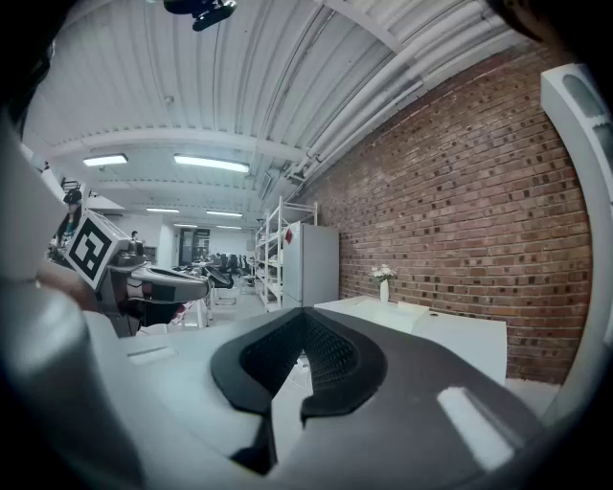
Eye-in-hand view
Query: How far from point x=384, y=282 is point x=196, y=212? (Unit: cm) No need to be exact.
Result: ~533 cm.
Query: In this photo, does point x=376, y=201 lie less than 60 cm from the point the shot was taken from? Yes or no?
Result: No.
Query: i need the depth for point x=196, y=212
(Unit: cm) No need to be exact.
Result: ~405 cm.
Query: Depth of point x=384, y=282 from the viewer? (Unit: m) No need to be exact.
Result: ~1.16 m.
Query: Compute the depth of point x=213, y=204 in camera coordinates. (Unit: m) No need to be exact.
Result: ~4.20 m.
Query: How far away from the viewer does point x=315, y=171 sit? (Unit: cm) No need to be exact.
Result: ~221 cm.
